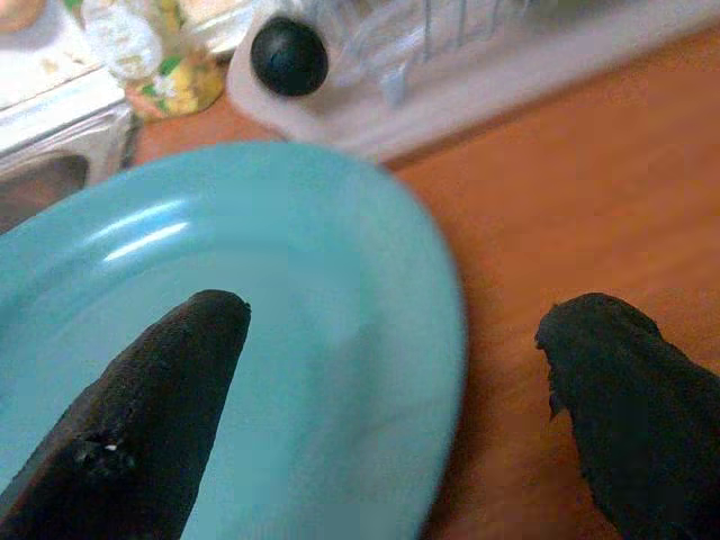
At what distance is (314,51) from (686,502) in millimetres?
253

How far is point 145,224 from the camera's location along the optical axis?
208mm

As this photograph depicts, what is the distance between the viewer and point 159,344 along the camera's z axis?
0.243 feet

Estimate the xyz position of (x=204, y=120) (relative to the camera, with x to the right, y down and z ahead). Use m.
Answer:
(-0.123, -0.114, 0.355)

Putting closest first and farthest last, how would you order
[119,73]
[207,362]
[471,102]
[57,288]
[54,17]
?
1. [207,362]
2. [57,288]
3. [471,102]
4. [119,73]
5. [54,17]

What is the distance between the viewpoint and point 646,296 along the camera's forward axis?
0.142m

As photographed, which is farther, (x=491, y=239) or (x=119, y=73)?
(x=119, y=73)

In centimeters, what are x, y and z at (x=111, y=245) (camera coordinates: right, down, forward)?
(-11.4, -0.9, 20.8)

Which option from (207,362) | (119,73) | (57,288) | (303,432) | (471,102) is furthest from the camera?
(119,73)

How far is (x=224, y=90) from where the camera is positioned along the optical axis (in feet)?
1.272

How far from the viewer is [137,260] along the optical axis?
8.01 inches

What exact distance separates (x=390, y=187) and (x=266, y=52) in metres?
0.143

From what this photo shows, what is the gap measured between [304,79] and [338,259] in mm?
143

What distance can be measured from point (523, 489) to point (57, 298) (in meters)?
0.197

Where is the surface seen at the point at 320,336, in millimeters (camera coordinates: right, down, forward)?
(-13, 23, 146)

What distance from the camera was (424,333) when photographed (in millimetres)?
122

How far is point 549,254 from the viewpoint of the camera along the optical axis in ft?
0.540

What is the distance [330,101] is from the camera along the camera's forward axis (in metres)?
0.269

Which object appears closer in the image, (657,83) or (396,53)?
(657,83)

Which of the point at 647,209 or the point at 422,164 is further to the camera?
the point at 422,164

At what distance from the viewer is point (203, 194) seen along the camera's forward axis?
201 millimetres

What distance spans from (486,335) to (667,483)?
0.271 ft

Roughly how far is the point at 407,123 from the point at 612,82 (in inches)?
4.07
